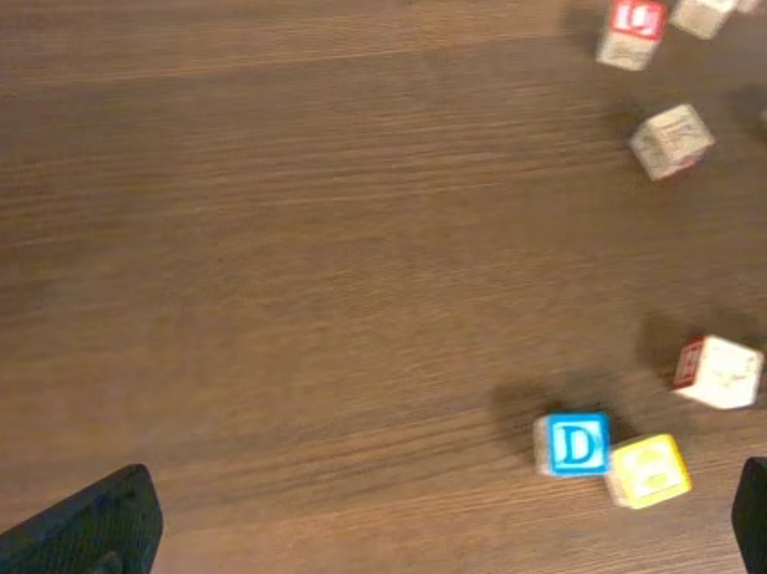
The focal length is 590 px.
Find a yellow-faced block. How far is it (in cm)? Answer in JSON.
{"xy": [648, 477], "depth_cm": 29.7}
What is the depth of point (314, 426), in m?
0.322
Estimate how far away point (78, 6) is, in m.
0.392
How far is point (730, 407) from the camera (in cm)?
31.9
